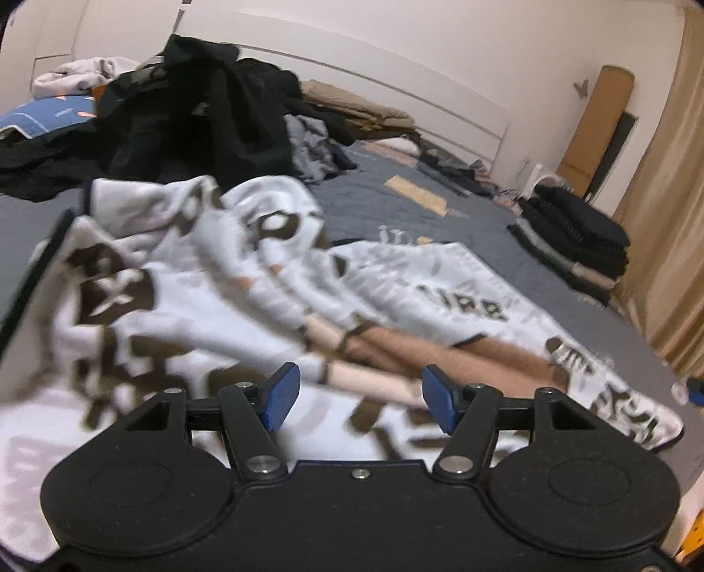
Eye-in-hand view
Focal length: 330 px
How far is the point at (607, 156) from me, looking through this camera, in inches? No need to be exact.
roughly 61 in

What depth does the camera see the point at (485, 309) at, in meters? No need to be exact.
roughly 0.48 m

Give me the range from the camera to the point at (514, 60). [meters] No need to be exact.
roughly 1.50 m

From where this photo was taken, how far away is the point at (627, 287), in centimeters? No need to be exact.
roughly 133 cm

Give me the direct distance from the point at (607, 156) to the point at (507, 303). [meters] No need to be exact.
roughly 1.91 m

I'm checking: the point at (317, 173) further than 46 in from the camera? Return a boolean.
false

